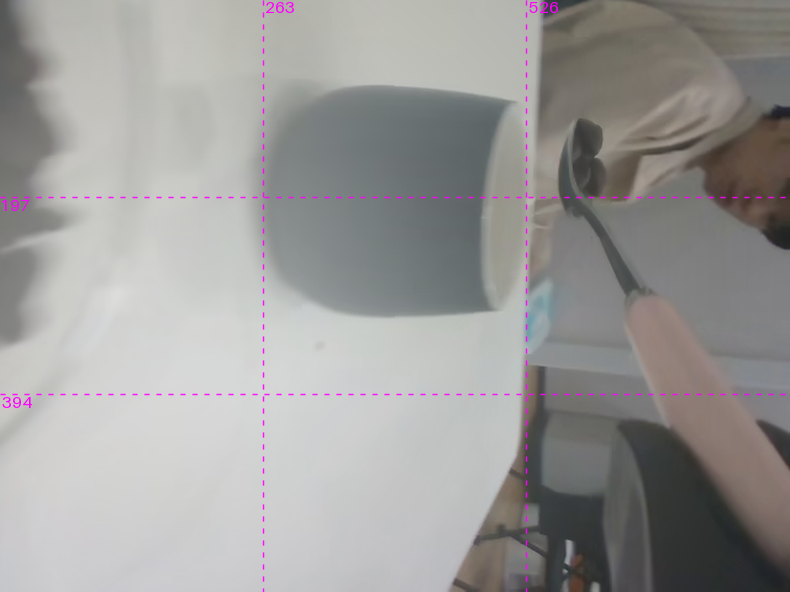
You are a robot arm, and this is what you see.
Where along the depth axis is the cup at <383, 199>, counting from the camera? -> about 0.263m
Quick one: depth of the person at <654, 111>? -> about 1.050m
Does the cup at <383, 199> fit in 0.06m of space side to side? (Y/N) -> N
